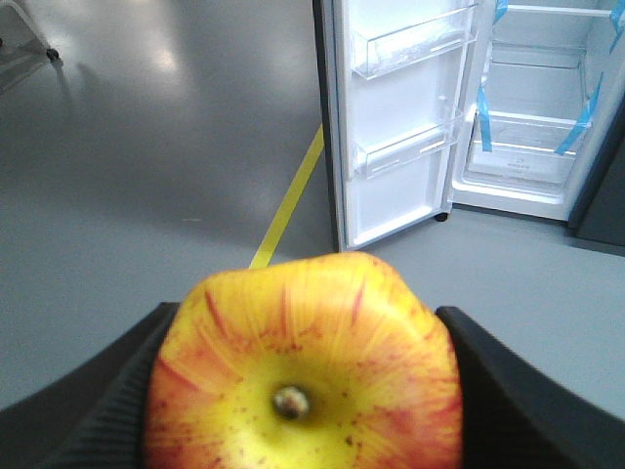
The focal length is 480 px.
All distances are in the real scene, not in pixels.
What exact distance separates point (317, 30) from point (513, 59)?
92.1 centimetres

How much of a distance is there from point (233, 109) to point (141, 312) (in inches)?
40.65

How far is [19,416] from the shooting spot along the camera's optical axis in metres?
0.073

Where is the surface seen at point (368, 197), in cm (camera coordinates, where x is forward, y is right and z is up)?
(132.5, 15.9, 5.6)

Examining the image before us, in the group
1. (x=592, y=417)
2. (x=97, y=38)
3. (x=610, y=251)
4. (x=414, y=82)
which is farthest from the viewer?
(x=97, y=38)

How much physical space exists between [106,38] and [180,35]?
0.424m

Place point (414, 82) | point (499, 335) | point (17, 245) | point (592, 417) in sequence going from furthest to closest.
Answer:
point (17, 245) → point (499, 335) → point (414, 82) → point (592, 417)

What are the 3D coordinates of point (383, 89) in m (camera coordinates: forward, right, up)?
(1.077, 0.161, 0.288)

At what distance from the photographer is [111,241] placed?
65.26 inches

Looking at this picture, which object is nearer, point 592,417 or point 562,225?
point 592,417

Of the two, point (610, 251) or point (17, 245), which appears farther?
point (17, 245)

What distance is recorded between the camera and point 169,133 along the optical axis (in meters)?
2.051

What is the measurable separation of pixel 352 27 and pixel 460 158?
66.5cm

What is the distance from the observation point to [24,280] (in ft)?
5.176

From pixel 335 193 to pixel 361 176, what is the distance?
0.088 meters

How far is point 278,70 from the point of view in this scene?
231.0 centimetres

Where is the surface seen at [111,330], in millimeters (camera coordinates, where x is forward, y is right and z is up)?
(1416, -581, -329)

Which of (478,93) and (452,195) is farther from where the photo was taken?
(452,195)

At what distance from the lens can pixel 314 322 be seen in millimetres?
89

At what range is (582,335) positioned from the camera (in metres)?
1.268

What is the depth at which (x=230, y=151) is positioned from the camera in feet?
6.329

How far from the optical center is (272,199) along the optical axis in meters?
1.717

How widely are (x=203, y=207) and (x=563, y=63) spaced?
1284 millimetres
